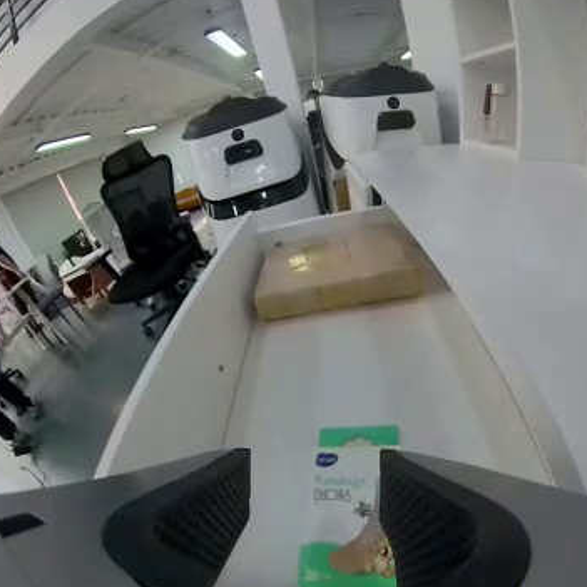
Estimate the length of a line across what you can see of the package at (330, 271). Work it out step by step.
Physical size ≈ 21.2 cm
Endpoints: (258, 284), (411, 258)
Size in the image = √((411 − 258)² + (284 − 258)²) = 155 px
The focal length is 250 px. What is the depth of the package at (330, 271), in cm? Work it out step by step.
Distance = focal length × physical size ÷ size in the image = 250 × 21.2 ÷ 155 = 34.2 cm
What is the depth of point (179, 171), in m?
4.218
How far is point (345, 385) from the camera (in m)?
0.253
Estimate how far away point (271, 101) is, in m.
0.895
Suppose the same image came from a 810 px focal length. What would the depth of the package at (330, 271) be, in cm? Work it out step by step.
Distance = focal length × physical size ÷ size in the image = 810 × 21.2 ÷ 155 = 110.8 cm
